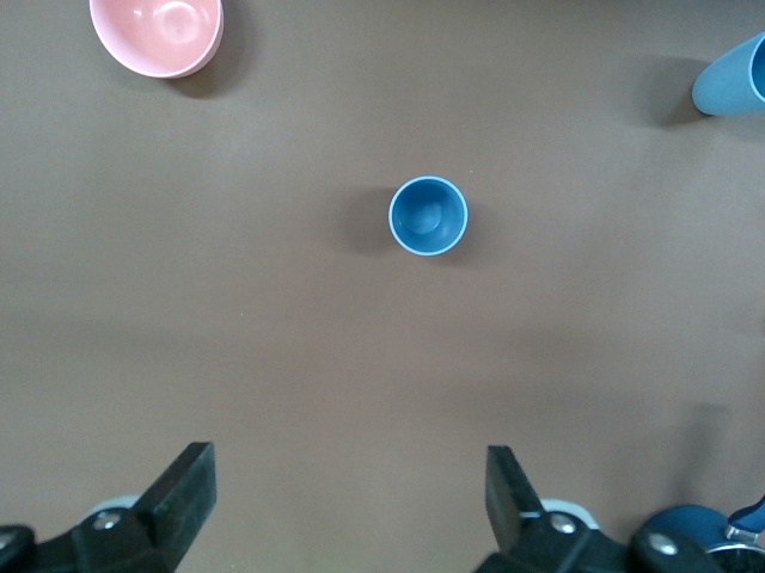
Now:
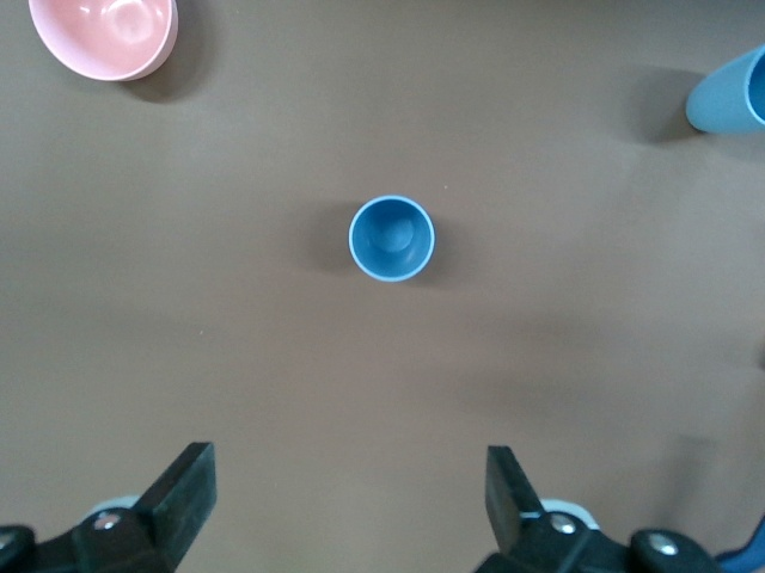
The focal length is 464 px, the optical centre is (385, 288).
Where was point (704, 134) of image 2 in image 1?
[710, 117]
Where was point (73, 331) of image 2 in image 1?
[120, 316]
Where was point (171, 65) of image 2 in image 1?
[214, 63]
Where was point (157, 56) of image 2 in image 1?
[206, 54]
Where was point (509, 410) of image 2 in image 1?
[534, 382]
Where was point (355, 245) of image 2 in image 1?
[394, 222]
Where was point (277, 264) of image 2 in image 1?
[314, 248]
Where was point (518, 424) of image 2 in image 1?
[542, 395]
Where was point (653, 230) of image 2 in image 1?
[664, 208]
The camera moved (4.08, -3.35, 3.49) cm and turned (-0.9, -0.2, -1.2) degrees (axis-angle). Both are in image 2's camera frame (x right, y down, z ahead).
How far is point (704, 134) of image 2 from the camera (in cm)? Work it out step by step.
Same point in image 1: (710, 117)
Lens distortion: small
With the camera's turn undone = (710, 117) rotated by (0.9, 0.2, 1.2) degrees = (718, 115)
Parallax in y = 115 - 134 = -19 px
Pixels from centre = 115 - 288 = -173 px
Depth = (focal length * move down - pixels from centre * move ahead) / parallax = (464 * (-3.35) - (-173) * 3.49) / (-19) = (-1554.4 - (-603.77)) / (-19) = -950.63 / (-19) = 50.0 cm
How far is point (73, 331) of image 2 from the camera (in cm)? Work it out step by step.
Same point in image 1: (120, 316)
Lens distortion: small
With the camera's turn undone = (120, 316) rotated by (0.9, 0.2, 1.2) degrees = (122, 303)
Parallax in x = 122 - 73 = 49 px
Pixels from centre = 122 - 385 = -263 px
Depth = (focal length * move right - pixels from centre * move ahead) / parallax = (464 * 4.08 - (-263) * 3.49) / 49 = (1893.12 - (-917.87)) / 49 = 2810.99 / 49 = 57.4 cm
